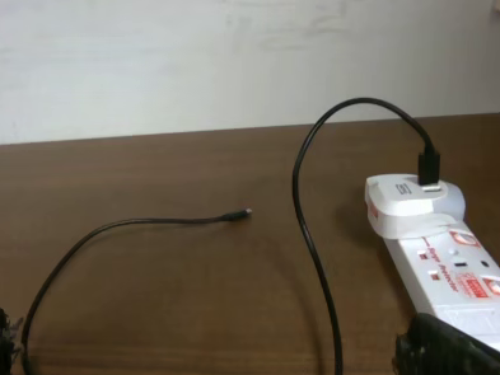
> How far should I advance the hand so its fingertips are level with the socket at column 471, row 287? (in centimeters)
15.8 cm from the fingertips.
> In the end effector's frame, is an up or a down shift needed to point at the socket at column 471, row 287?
Move down.
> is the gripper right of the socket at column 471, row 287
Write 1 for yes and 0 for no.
0
